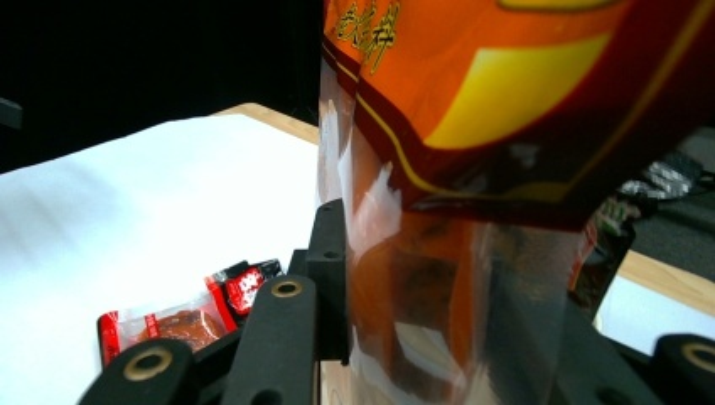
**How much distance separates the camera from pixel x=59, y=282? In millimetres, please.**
Close to 351 mm.

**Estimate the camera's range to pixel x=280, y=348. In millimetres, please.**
That's 61 mm.

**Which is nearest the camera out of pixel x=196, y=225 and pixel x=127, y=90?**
Should be pixel x=196, y=225.

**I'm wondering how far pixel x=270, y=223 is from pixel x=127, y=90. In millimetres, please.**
It comes to 1086 mm.

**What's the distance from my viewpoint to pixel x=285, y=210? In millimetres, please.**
I'd estimate 442 mm.

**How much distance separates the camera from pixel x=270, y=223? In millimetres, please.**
Around 421 mm.

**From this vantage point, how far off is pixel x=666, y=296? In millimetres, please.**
The camera is 350 mm from pixel x=666, y=296.

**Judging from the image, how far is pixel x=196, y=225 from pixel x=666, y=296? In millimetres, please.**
My estimate is 491 mm.

